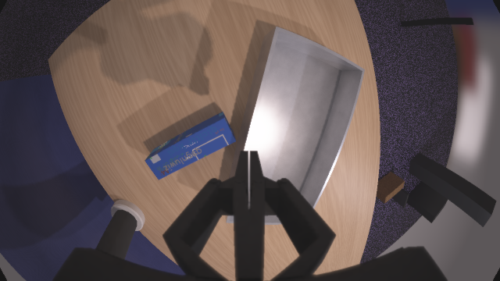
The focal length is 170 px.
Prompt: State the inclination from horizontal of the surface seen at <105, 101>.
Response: ~0°.

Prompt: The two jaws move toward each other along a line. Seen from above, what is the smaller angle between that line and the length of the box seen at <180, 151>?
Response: ~24°.

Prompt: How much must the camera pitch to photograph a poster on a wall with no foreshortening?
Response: ~68°.

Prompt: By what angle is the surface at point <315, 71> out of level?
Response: ~0°.

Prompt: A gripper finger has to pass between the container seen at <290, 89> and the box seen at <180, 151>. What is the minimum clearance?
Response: ~0.012 m.

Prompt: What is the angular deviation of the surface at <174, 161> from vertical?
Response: ~90°.

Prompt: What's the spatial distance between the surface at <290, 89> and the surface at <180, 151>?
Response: ~0.212 m.

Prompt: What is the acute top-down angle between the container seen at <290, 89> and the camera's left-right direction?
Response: ~76°.

